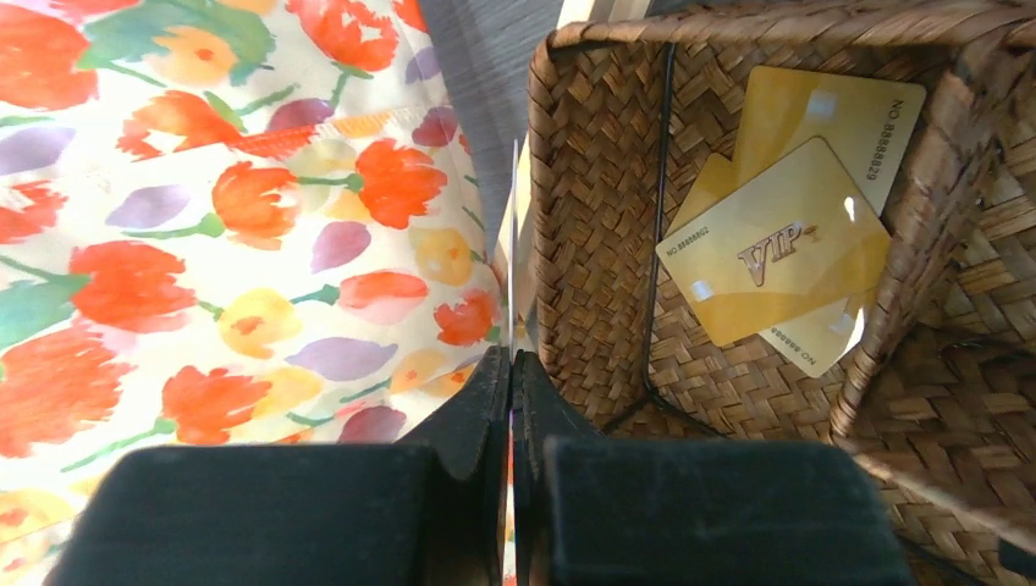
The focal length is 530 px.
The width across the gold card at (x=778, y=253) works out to 5cm.
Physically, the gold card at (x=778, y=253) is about 8cm in length.
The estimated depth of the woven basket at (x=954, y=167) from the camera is 10cm.
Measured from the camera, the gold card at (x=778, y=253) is 20cm away.
